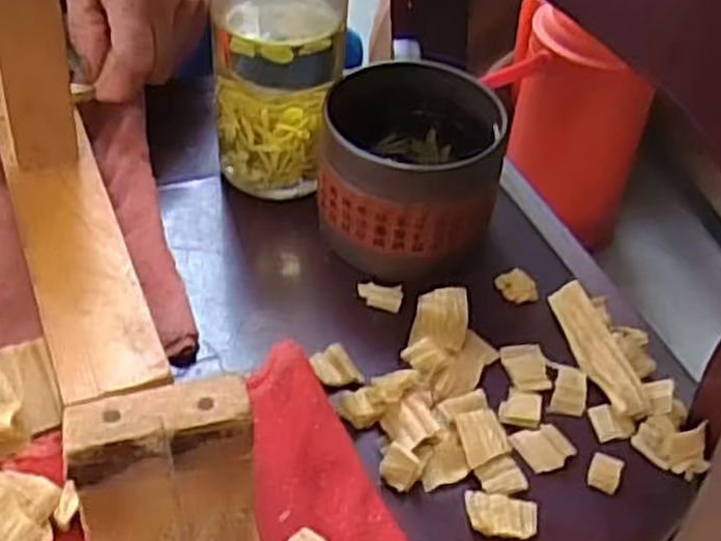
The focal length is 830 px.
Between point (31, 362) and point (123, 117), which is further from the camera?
point (123, 117)

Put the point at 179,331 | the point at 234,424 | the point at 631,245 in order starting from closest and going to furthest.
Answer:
the point at 234,424 → the point at 179,331 → the point at 631,245

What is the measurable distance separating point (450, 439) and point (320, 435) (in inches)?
2.35

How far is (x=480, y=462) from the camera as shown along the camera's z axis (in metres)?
0.362

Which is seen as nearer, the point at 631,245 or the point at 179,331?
the point at 179,331

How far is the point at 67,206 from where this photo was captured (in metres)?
0.436

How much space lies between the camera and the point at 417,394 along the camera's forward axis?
0.384 m

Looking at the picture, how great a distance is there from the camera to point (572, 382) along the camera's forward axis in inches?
15.67

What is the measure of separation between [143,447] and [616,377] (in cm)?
22.9

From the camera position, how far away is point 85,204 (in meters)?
0.438

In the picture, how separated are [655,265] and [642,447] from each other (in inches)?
28.79

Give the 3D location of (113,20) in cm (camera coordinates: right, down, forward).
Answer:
(-14.0, -14.2, 47.6)

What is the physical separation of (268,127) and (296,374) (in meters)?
0.155

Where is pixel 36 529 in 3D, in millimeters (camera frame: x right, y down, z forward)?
(-122, 97, 318)

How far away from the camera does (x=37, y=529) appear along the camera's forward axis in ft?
1.042

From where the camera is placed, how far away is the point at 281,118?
17.95 inches

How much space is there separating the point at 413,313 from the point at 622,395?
4.32 inches

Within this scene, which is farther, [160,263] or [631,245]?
[631,245]

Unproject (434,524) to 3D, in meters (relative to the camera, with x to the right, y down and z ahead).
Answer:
(0.031, 0.107, 0.347)

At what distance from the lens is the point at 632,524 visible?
0.356 m

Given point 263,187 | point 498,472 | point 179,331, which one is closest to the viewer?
point 498,472

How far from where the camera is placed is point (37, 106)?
1.382 ft

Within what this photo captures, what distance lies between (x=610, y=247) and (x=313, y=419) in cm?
83.8
